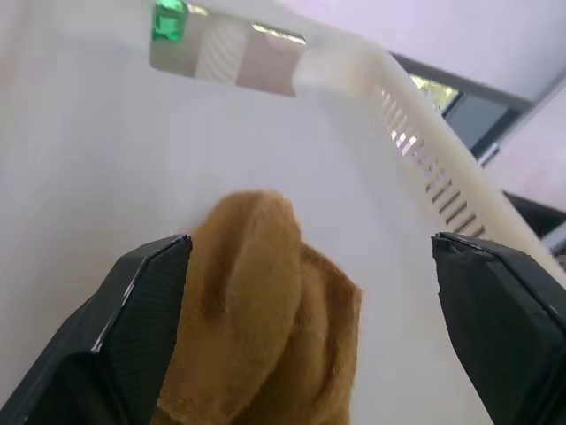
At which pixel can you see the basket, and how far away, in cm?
(424, 133), 24.8 cm

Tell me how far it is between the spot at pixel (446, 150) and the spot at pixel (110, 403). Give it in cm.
23.4

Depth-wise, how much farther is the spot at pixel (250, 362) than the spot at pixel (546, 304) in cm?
4.4

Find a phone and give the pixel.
can't see any phone

